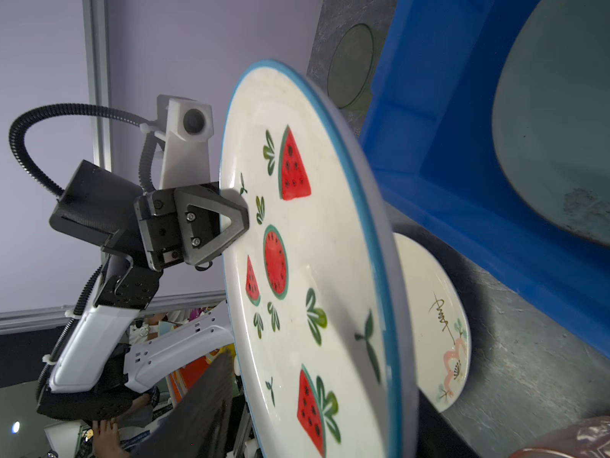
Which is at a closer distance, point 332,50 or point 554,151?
point 554,151

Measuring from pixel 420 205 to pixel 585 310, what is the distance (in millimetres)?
107

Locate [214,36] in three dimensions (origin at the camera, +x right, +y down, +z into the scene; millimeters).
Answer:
(-178, -354, 492)

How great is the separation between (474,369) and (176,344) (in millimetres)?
424

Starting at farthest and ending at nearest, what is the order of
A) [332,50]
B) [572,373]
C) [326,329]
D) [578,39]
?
[332,50]
[572,373]
[578,39]
[326,329]

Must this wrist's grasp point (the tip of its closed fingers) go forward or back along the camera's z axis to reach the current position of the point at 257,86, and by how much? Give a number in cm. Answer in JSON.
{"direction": "forward", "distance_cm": 2.1}

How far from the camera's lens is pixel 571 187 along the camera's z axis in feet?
0.60

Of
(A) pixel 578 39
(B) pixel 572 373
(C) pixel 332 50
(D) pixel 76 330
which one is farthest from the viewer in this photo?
(C) pixel 332 50

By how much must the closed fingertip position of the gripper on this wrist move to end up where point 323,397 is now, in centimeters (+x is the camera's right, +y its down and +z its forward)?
(0.9, 1.5, 0.9)

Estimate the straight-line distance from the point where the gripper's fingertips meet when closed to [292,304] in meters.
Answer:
0.04

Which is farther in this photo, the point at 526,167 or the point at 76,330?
the point at 76,330

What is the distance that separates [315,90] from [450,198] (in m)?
0.23

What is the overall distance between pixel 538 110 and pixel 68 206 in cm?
40.4

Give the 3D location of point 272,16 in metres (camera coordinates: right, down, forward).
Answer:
(-0.067, -0.403, 0.507)

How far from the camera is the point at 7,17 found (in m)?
0.39

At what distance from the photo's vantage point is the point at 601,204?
0.561ft

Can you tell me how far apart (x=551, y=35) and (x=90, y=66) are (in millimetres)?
617

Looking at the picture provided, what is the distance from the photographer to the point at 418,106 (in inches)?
10.30

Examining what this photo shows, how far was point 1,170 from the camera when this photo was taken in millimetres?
480

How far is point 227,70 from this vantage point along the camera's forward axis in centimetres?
52.9

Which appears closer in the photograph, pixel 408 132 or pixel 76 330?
pixel 408 132

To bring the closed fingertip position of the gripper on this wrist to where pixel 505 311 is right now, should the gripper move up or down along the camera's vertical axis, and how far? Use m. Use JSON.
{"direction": "down", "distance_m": 0.022}

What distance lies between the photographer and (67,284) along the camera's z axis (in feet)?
2.08

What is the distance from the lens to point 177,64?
0.49m

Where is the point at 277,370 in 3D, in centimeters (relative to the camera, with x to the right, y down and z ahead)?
(-1.7, 8.0, 15.8)

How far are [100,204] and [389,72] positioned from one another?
29.8 cm

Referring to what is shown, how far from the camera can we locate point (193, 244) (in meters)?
0.23
